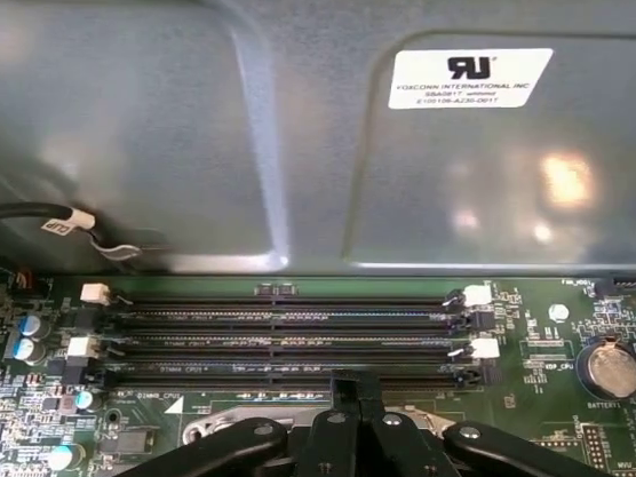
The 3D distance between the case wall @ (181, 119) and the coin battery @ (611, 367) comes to 177 millimetres.
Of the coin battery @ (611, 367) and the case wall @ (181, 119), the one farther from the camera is the coin battery.
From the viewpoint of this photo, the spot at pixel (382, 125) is 106 millimetres away.
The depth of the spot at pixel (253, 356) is 176 millimetres.
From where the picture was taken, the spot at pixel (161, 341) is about 178 millimetres away.
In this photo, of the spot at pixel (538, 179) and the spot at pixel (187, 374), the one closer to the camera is the spot at pixel (538, 179).
